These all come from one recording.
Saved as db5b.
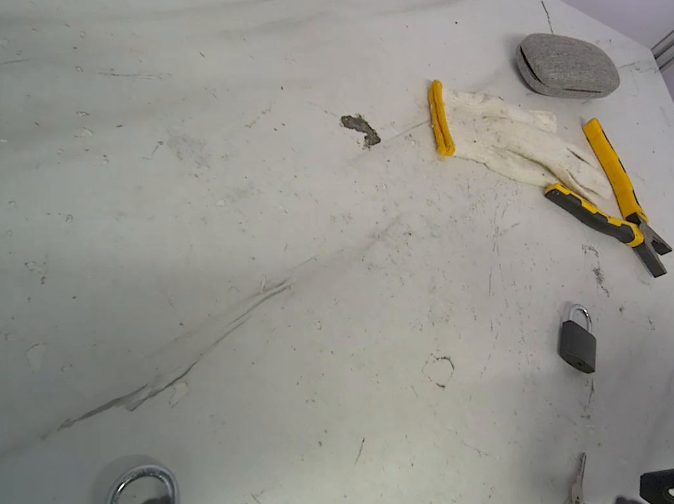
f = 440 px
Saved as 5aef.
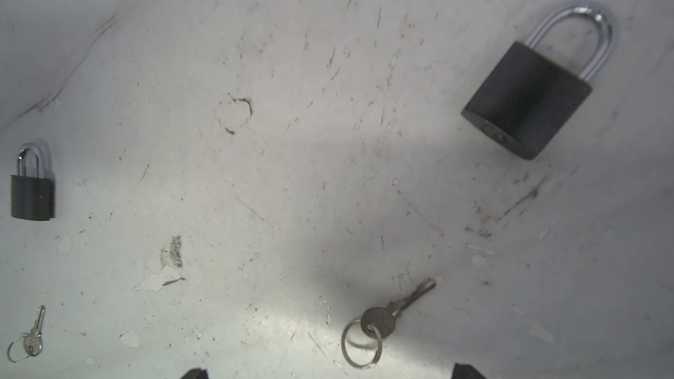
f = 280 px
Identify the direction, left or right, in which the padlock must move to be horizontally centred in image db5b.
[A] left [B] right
B
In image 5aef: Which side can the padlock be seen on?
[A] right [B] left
A
